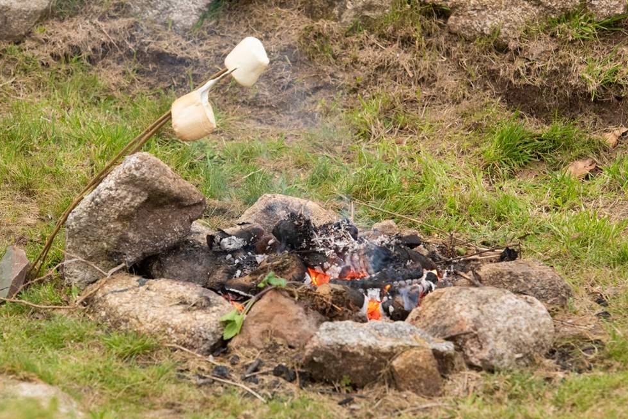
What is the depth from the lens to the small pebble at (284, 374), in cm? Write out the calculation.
Opposite edges: (273, 368), (296, 378)
Physical size across the line of sight: about 12.0 cm
Size in the image = sqrt((296 - 273)^2 + (378 - 368)^2) = 25 px
Focal length: about 860 px
Depth = focal length * physical size / size in the image = 860 * 12.0 / 25 = 412.8 cm
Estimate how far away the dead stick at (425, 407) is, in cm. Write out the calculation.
Opposite edges: (397, 411), (447, 403)
Physical size across the line of sight: about 22.6 cm
Size in the image = sqrt((447 - 397)^2 + (411 - 403)^2) = 51 px
Depth = focal length * physical size / size in the image = 860 * 22.6 / 51 = 381.1 cm
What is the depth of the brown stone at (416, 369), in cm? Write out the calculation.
Opposite edges: (390, 373), (440, 373)
Physical size across the line of sight: about 22.5 cm
Size in the image = 440 - 390 = 50 px
Depth = focal length * physical size / size in the image = 860 * 22.5 / 50 = 387.0 cm
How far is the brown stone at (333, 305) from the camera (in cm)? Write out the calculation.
Opposite edges: (307, 299), (364, 301)
Physical size across the line of sight: about 30.5 cm
Size in the image = sqrt((364 - 307)^2 + (301 - 299)^2) = 57 px
Depth = focal length * physical size / size in the image = 860 * 30.5 / 57 = 460.2 cm
